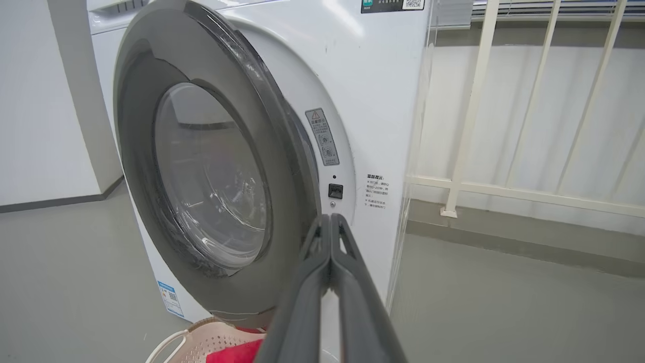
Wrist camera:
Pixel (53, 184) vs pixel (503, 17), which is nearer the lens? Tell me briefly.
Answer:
Pixel (503, 17) is in front.
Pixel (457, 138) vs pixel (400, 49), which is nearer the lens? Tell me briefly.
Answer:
Pixel (400, 49) is in front.
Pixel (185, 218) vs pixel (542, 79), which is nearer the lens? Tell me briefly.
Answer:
Pixel (185, 218) is in front.
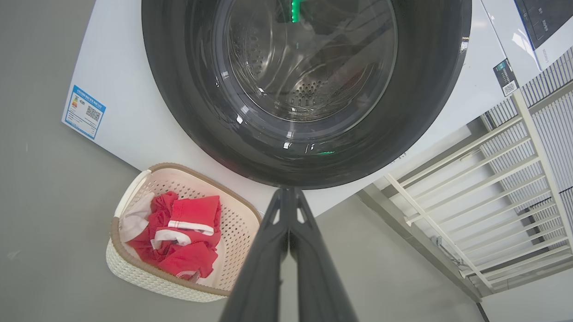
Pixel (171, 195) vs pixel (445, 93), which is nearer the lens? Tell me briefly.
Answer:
Pixel (445, 93) is in front.
